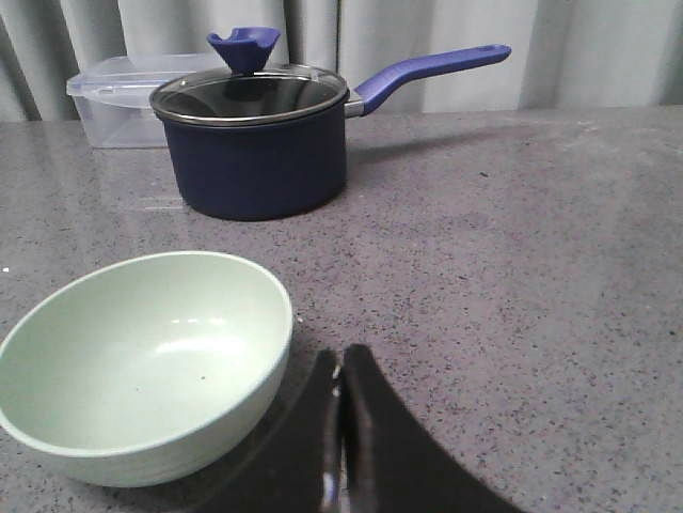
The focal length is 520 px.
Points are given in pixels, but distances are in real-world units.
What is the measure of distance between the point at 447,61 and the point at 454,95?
0.178 metres

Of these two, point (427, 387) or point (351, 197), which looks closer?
point (427, 387)

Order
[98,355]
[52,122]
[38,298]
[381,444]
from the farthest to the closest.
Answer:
[52,122], [38,298], [98,355], [381,444]

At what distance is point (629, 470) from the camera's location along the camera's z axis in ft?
0.747

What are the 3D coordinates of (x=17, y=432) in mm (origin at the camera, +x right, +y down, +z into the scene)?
(-117, 69, 194)

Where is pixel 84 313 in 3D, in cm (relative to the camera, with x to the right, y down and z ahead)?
(-13.5, 3.7, 28.1)

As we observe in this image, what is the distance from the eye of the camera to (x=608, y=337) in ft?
0.997

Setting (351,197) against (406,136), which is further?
(406,136)

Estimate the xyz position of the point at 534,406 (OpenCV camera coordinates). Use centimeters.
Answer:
(9.6, 8.0, 26.0)

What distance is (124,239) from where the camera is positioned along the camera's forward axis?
434mm

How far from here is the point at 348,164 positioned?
559mm

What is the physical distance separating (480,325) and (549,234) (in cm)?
13.5

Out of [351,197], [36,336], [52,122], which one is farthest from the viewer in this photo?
[52,122]

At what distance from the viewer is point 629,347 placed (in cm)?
29.5

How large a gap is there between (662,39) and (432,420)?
24.79 inches

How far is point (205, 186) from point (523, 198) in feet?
0.912

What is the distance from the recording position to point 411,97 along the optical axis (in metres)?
0.698

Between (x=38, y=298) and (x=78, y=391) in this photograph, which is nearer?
(x=78, y=391)

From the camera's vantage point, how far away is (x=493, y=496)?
0.063 m

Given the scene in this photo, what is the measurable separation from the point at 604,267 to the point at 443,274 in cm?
11.1

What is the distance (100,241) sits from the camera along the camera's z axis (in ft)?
1.427

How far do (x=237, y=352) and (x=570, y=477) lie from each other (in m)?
0.172

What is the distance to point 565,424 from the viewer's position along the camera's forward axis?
0.250 metres
